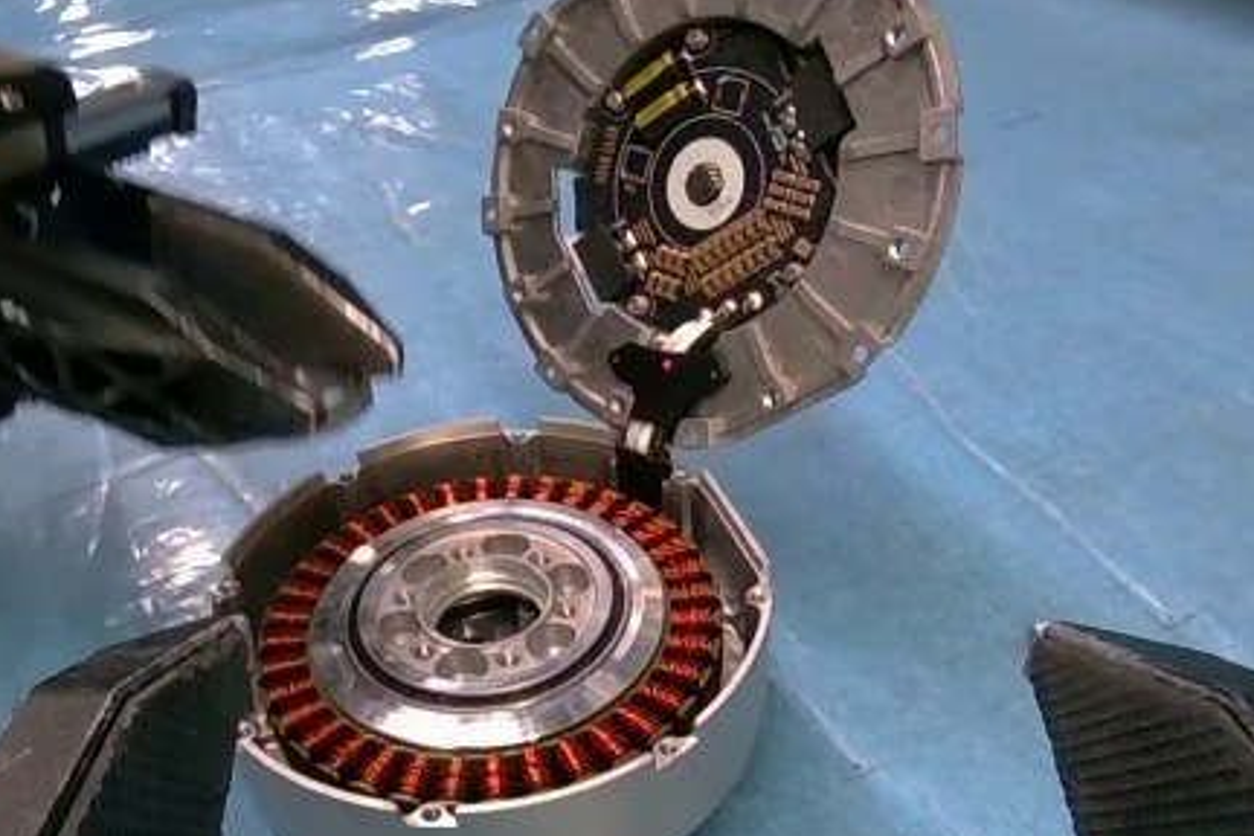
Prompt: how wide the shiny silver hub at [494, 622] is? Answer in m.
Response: Approx. 0.058 metres.

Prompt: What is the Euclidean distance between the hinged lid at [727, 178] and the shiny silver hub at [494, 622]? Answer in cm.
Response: Approx. 8.7 centimetres.

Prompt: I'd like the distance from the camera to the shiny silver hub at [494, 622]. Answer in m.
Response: Approx. 0.200 metres.

